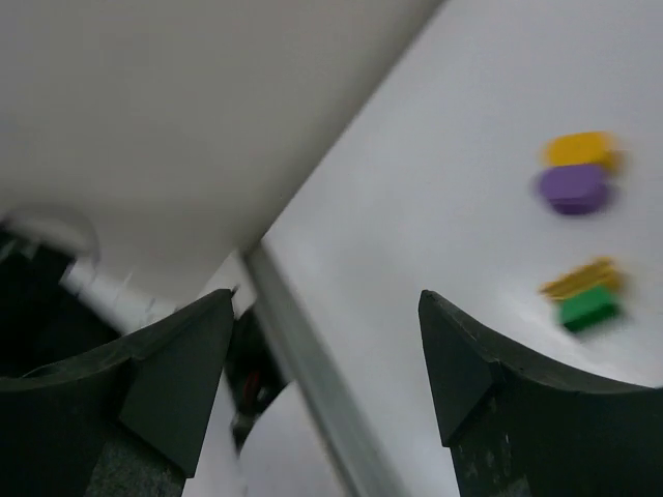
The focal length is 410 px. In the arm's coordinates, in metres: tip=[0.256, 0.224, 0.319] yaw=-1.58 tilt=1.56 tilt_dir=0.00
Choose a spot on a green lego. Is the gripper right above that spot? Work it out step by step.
Green lego: at (593, 305)
Spot straight below the gripper: (569, 449)
Error right in the image ≈ 0.060 m
Error up in the image ≈ 0.095 m
Image right, in the arm's axes = (cos(yaw), sin(yaw)) = (cos(-1.58), sin(-1.58)) = (-0.009, -1.000)
Image up, in the arm's axes = (-sin(yaw), cos(yaw)) = (1.000, -0.009)
Move = error right × image right + error up × image up = 0.060 × (-0.009, -1.000) + 0.095 × (1.000, -0.009) = (0.094, -0.061) m
Target = tip + move = (0.256, 0.224) + (0.094, -0.061) = (0.350, 0.163) m
Distance to move = √(0.094² + (-0.061)²) = 0.112 m
Lined up (within 0.02 m)? 0.112 ≥ 0.02, so no
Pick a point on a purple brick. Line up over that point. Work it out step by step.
Purple brick: at (574, 191)
Spot straight below the gripper: (569, 449)
Error right in the image ≈ 0.086 m
Error up in the image ≈ 0.213 m
Image right, in the arm's axes = (cos(yaw), sin(yaw)) = (cos(-1.58), sin(-1.58)) = (-0.009, -1.000)
Image up, in the arm's axes = (-sin(yaw), cos(yaw)) = (1.000, -0.009)
Move = error right × image right + error up × image up = 0.086 × (-0.009, -1.000) + 0.213 × (1.000, -0.009) = (0.212, -0.088) m
Target = tip + move = (0.256, 0.224) + (0.212, -0.088) = (0.468, 0.136) m
Distance to move = √(0.212² + (-0.088)²) = 0.230 m
Lined up to begin with (within 0.02 m)? 0.230 ≥ 0.02, so no
